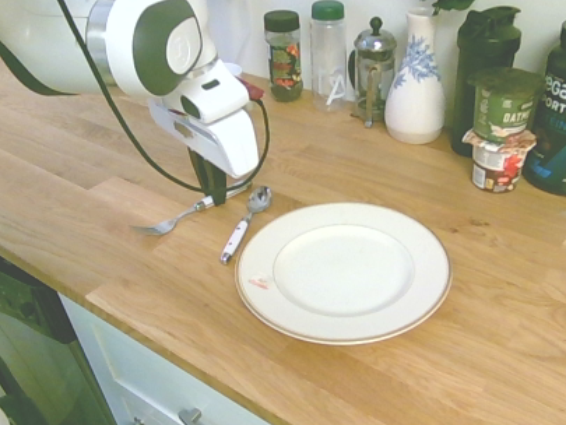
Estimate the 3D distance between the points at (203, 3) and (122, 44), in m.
0.135
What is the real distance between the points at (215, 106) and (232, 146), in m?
0.049
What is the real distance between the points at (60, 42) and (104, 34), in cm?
4.5
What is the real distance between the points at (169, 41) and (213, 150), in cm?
17.1
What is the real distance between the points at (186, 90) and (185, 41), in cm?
8.2
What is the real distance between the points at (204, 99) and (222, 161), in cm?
8.1
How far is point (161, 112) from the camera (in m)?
0.729
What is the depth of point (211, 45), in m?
0.632
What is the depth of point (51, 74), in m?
0.531
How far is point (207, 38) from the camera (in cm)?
62.2
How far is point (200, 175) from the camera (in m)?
0.765
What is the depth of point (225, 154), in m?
0.642
